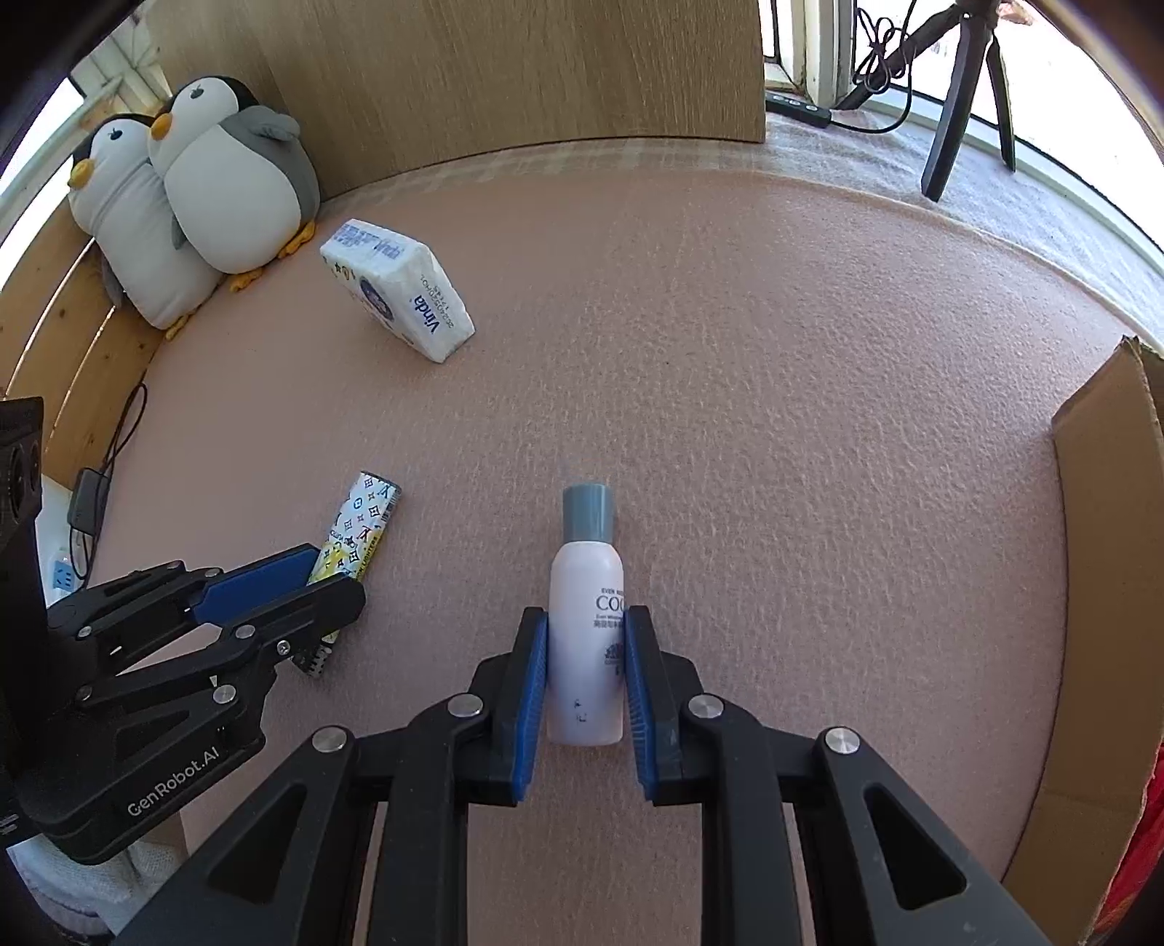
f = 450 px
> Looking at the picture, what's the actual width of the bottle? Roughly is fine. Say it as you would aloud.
Two centimetres.
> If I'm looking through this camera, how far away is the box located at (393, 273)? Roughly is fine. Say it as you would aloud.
Thirteen centimetres.
